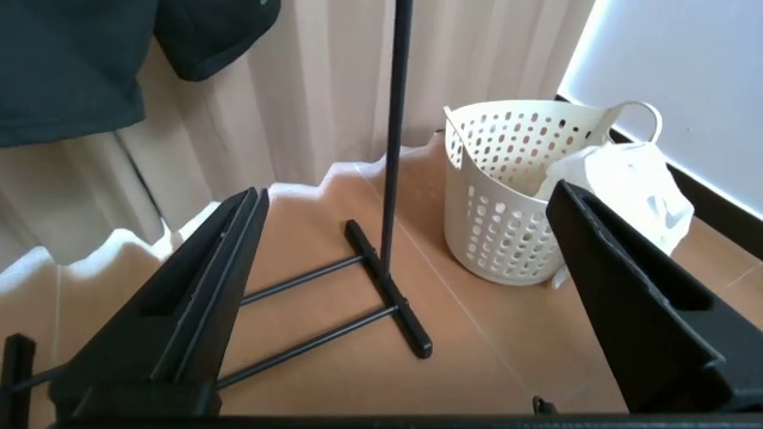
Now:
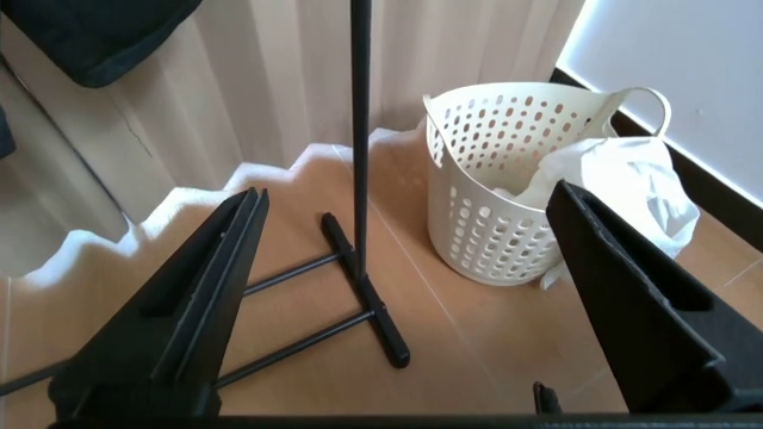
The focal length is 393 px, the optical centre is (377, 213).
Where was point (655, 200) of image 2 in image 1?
[653, 198]
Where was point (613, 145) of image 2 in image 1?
[612, 149]
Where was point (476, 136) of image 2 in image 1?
[487, 150]
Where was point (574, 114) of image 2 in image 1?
[575, 129]
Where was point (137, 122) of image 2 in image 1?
[186, 135]
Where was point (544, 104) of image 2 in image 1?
[548, 119]
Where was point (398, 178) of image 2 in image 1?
[414, 190]
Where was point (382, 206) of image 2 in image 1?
[400, 215]
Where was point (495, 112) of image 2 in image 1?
[504, 127]
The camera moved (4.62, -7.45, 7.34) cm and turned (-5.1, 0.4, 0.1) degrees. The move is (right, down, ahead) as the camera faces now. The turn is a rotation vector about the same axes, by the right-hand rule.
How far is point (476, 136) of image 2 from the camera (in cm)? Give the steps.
Match in image 1: (487, 150)
Lens distortion: small
Corrected for the turn = (487, 150) rotated by (5.1, -0.4, -0.1) degrees = (486, 113)
Disparity in y = 113 - 136 = -23 px
Pixels from centre = 113 - 213 = -100 px
Depth = (focal length * move down - pixels from centre * move ahead) / disparity = (393 * (-7.45) - (-100) * 7.34) / (-23) = (-2927.85 - (-734)) / (-23) = -2193.85 / (-23) = 95.4 cm
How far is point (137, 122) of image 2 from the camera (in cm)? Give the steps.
Match in image 1: (186, 135)
Lens distortion: small
Corrected for the turn = (186, 135) rotated by (5.1, -0.4, -0.1) degrees = (178, 98)
Disparity in x = 178 - 137 = 41 px
Pixels from centre = 178 - 377 = -199 px
Depth = (focal length * move right - pixels from centre * move ahead) / disparity = (393 * 4.62 - (-199) * 7.34) / 41 = (1815.66 - (-1460.66)) / 41 = 3276.32 / 41 = 79.9 cm
